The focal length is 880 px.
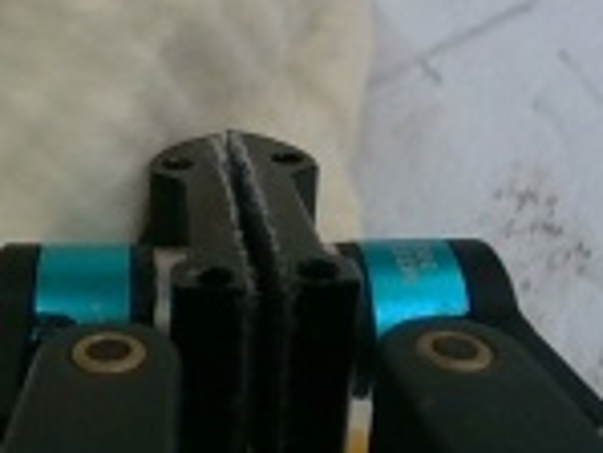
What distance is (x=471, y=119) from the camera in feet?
0.498

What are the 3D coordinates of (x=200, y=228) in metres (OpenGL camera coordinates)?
(-0.010, 0.000, -0.089)

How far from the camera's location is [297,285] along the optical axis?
0.080m

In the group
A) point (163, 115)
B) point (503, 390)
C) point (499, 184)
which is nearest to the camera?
point (503, 390)

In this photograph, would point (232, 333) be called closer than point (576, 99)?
Yes

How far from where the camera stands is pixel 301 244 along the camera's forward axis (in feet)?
0.281

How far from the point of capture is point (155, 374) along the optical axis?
0.068 meters

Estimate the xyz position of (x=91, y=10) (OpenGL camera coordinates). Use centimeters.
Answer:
(-2.7, 2.8, -11.0)

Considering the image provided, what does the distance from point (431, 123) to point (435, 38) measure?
0.017 metres

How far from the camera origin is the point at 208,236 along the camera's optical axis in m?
0.087

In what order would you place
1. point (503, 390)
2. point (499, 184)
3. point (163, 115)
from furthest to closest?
point (499, 184)
point (163, 115)
point (503, 390)

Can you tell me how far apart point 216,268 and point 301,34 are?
0.061 metres

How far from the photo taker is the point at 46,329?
83mm

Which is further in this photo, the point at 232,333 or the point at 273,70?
the point at 273,70

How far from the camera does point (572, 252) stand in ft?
0.472

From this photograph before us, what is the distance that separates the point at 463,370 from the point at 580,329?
0.072 meters

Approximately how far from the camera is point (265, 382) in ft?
0.280

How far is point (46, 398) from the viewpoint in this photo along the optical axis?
0.209ft

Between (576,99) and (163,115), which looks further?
(576,99)

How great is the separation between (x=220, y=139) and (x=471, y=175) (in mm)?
48

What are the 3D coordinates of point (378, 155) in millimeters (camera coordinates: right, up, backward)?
(12, 12, -145)

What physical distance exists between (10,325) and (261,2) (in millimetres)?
62

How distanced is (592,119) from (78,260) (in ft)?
0.321
